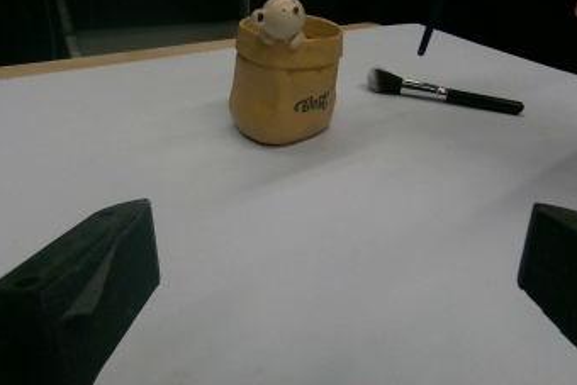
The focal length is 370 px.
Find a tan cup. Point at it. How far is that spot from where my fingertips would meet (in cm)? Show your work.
Where the fingertips would meet: pixel (332, 220), depth ≈ 11.4 cm
Tan cup: pixel (280, 106), depth ≈ 25.8 cm
Forward = object depth − fingertip depth = 25.8 − 11.4 = 14.4 cm
Right of the fingertips ≈ -2.4 cm
Down from the fingertips ≈ -7.0 cm
Straight-line distance = √(forward² + right² + down²) = √(14.4² + (-2.4)² + (-7.0)²) = 16.2 cm
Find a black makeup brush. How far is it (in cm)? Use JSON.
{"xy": [386, 83], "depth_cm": 36.8}
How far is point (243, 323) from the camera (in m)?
0.161
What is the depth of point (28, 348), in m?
0.055
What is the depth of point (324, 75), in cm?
26.4
